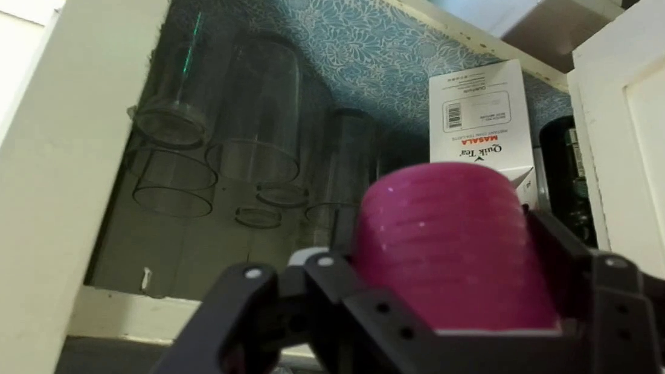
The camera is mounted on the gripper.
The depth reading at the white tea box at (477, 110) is 0.437 m.
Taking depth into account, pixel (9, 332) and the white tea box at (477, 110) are 0.397 m apart.
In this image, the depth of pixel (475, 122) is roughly 0.433 m.
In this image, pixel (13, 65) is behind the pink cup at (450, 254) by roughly 0.464 m.
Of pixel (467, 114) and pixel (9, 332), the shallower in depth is pixel (9, 332).
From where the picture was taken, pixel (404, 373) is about 0.074 m away.
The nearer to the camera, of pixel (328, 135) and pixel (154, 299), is pixel (154, 299).
